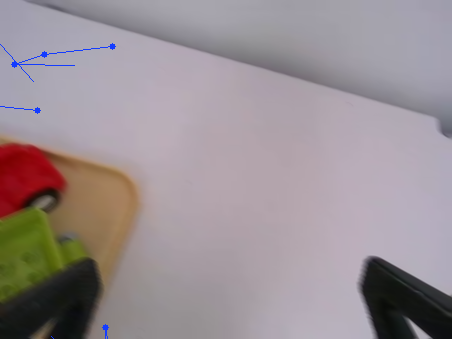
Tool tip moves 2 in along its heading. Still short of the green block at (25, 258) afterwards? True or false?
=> True.
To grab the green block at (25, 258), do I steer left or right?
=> Left.
